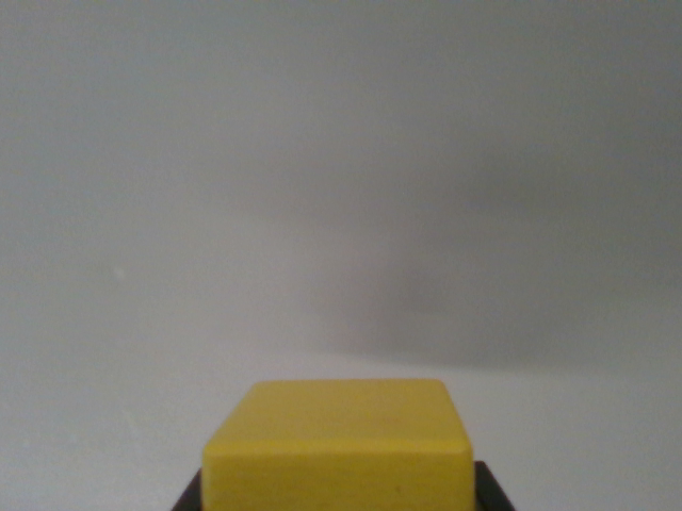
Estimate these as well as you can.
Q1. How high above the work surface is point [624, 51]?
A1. 0.0cm.

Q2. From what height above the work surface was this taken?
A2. 21.8cm.

